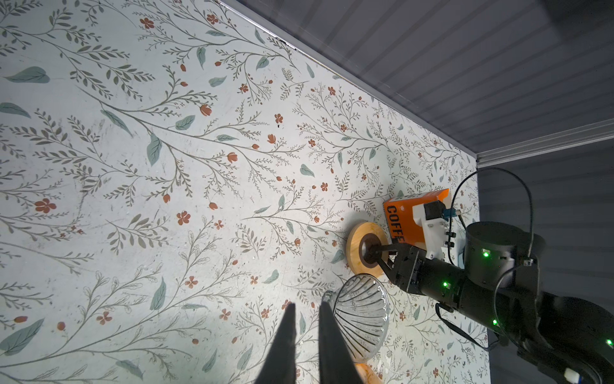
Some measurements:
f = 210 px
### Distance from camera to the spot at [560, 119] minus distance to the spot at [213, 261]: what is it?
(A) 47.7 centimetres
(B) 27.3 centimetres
(B) 27.3 centimetres

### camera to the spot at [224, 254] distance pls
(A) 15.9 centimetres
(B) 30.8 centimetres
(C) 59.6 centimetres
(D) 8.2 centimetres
(B) 30.8 centimetres

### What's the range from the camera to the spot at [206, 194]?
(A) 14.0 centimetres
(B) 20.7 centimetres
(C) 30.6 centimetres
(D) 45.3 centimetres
(C) 30.6 centimetres

